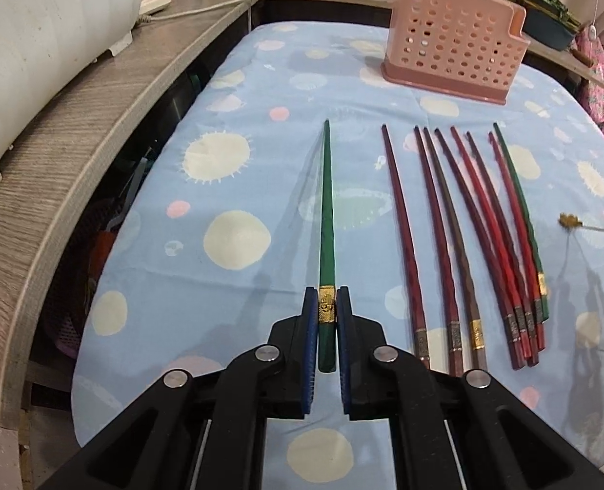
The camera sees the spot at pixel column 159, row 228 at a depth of 21 centimeters.
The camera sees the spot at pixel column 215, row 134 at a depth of 27 centimeters.
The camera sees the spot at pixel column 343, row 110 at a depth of 29 centimeters.
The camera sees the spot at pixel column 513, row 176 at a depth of 24 centimeters.
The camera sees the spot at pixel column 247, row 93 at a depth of 31 centimeters.
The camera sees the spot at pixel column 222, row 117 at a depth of 28 centimeters.
